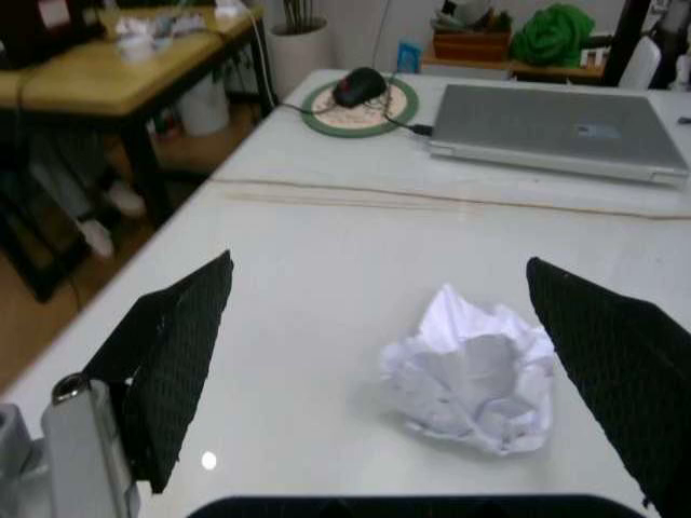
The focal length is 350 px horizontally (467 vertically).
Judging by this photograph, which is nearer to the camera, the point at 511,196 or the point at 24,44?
the point at 511,196

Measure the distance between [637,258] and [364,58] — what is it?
2.181m

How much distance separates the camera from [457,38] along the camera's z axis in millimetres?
1801

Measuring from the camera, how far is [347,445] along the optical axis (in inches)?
10.40

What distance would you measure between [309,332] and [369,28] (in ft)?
7.266

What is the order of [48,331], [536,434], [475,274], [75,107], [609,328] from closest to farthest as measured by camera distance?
1. [609,328]
2. [536,434]
3. [475,274]
4. [75,107]
5. [48,331]

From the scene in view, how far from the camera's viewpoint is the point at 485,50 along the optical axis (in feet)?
5.802

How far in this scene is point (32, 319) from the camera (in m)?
1.502

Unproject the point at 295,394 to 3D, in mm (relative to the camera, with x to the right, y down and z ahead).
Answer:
(-38, 85, 294)

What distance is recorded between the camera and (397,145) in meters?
0.535

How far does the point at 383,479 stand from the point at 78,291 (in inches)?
72.12

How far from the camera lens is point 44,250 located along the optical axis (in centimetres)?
160.6

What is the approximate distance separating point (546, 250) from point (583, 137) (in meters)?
0.186

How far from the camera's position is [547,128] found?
488mm

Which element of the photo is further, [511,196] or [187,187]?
[187,187]

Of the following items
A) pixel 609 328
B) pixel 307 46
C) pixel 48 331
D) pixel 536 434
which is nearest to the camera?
pixel 609 328

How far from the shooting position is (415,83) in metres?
0.671

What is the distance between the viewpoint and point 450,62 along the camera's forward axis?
185.2cm

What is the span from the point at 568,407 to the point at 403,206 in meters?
0.240

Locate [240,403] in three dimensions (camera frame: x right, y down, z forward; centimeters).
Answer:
(-8.5, 9.0, 29.3)

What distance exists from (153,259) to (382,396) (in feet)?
0.987

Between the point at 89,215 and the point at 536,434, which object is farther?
the point at 89,215

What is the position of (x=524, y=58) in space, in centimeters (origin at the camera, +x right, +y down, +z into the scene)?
(91.8, -75.3, 173.2)
